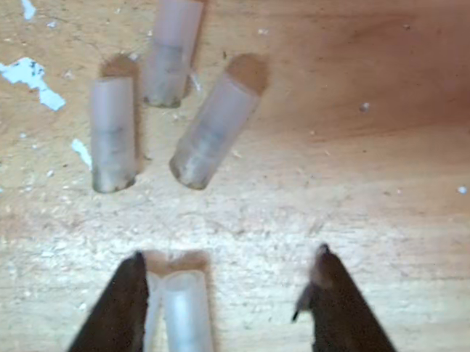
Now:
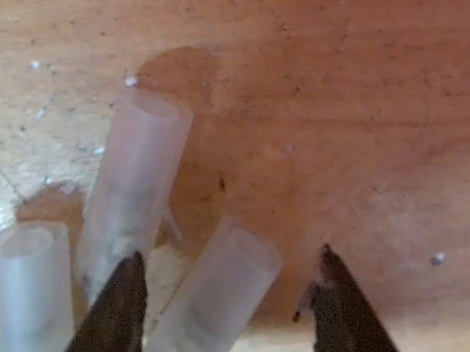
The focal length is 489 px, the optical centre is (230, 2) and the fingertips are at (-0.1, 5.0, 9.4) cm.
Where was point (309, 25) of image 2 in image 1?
out of view
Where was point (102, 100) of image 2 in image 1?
[153, 2]
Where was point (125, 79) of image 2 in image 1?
out of view
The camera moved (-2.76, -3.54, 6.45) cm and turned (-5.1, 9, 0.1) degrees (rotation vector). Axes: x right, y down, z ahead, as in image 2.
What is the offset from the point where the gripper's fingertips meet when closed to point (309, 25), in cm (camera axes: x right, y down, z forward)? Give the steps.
Same point in image 1: out of view, so can't triangulate
Depth by eye ≈ 10.5 cm
Right of the camera = (x − centre x) × depth ÷ focal length = (309 − 230) × 10.5 ÷ 489 = 1.7 cm
Down from the camera = (y − centre y) × depth ÷ focal length = (25 − 2) × 10.5 ÷ 489 = 0.5 cm
Offset = (right, down, depth) − fingertips = (1.7, 0.5, 10.5) − (-0.1, 5.0, 9.4) = (1.8, -4.5, 1.1) cm
If I closed now, would that point be between the fingertips? no
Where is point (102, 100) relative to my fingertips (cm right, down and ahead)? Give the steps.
Same point in image 1: (153, 2)
Lens distortion: small
Corrected for the turn = (153, 2) rotated by (5.1, -9, -0.1) degrees = (71, -42)
Shift in y = -42 − 100 = -142 px
Pixels from centre = -42 − 2 = -44 px
Depth = (focal length × move down − pixels from centre × move ahead) ÷ shift = (489 × (-3.54) − (-44) × 6.45) ÷ (-142) = (-1731.06 − (-283.8)) ÷ (-142) = -1447.26 ÷ (-142) = 10.2 cm
Right of the camera = (x − centre x) × depth ÷ focal length = (102 − 230) × 10.2 ÷ 489 = -2.7 cm
Down from the camera = (y − centre y) × depth ÷ focal length = (100 − 2) × 10.2 ÷ 489 = 2.0 cm
Offset = (right, down, depth) − fingertips = (-2.7, 2.0, 10.2) − (-0.1, 5.0, 9.4) = (-2.6, -3.0, 0.8) cm
If I closed now, would that point be between the fingertips? no
